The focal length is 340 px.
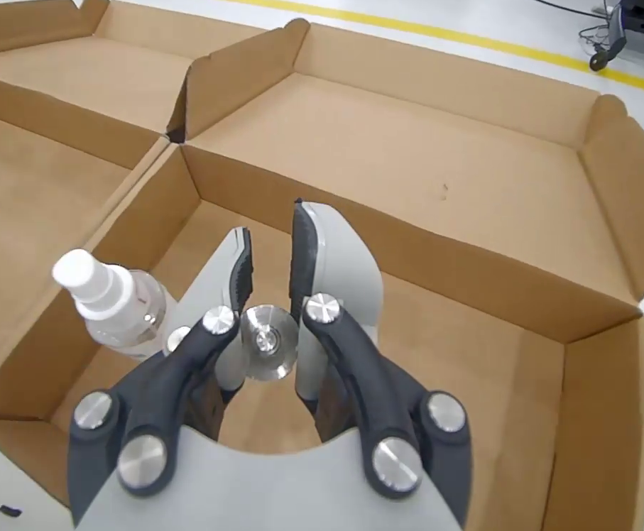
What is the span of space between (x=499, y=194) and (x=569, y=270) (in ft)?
0.23

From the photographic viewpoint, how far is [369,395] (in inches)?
2.91

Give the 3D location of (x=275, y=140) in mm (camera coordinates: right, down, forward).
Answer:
(-39, -97, 256)

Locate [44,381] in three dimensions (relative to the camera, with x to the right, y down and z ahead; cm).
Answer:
(-17.7, 7.5, 20.0)

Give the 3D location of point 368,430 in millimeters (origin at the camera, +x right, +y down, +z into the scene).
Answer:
(8, 31, 67)

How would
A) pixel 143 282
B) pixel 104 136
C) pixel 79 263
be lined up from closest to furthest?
pixel 79 263
pixel 143 282
pixel 104 136

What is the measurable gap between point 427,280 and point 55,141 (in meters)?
0.39

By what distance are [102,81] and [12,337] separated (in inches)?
10.10

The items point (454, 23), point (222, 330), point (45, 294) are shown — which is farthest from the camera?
point (454, 23)

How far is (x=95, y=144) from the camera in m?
0.29

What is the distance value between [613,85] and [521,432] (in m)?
1.82

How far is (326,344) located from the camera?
8.7 cm

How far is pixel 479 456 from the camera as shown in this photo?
22.6cm

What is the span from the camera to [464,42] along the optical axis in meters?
1.51

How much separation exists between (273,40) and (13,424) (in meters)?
0.36

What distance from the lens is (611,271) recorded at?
21.8 cm

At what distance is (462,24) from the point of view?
1.57m

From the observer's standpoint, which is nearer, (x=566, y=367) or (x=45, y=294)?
(x=45, y=294)

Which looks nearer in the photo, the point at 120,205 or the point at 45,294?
the point at 45,294

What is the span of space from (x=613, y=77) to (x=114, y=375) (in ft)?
6.73

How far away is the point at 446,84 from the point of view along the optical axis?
34.6 centimetres

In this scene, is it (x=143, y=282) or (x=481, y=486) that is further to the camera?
(x=481, y=486)

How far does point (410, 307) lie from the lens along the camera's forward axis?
0.26 m
